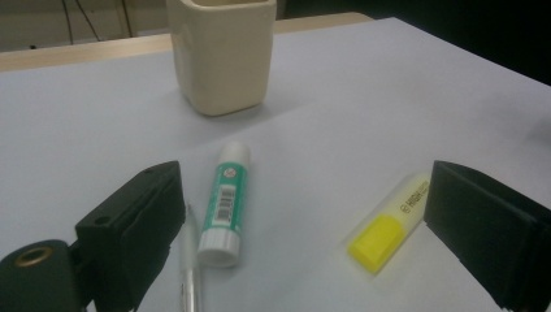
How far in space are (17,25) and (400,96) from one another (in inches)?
54.29

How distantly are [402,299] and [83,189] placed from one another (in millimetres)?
240

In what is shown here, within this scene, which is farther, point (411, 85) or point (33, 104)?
point (411, 85)

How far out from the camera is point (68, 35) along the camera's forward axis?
3.820 ft

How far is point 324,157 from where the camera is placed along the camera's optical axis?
0.27 meters

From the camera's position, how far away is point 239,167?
0.22m

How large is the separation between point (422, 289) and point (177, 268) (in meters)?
0.17

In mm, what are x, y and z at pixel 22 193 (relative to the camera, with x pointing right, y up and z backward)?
(-183, -27, -202)

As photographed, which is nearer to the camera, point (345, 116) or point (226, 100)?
point (226, 100)

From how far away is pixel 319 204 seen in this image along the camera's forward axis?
23.1 centimetres

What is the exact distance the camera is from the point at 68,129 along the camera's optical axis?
0.826 feet

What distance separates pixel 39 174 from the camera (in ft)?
0.70

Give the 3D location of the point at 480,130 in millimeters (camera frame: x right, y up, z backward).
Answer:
(249, 31, -342)

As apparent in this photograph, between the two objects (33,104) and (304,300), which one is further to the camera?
(33,104)

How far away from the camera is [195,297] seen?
16.9 centimetres

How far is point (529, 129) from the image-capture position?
0.36 m

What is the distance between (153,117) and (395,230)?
0.24 m

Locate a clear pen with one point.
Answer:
[190,273]
